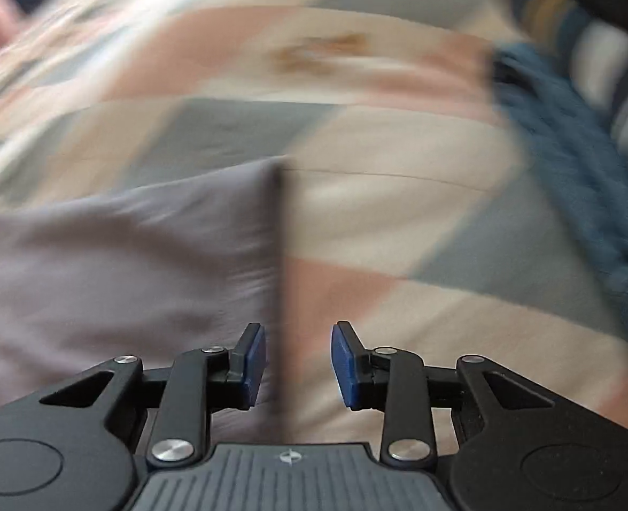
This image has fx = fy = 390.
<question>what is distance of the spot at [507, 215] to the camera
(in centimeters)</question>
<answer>20.9 centimeters.</answer>
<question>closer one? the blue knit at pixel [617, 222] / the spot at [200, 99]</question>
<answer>The blue knit at pixel [617, 222].</answer>
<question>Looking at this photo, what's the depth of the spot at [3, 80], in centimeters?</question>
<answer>66.9 centimeters.</answer>
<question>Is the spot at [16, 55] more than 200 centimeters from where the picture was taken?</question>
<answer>No.</answer>
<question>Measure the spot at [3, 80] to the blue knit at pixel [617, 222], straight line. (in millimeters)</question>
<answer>1091 millimeters.</answer>
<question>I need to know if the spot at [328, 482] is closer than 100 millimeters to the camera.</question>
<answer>Yes.</answer>
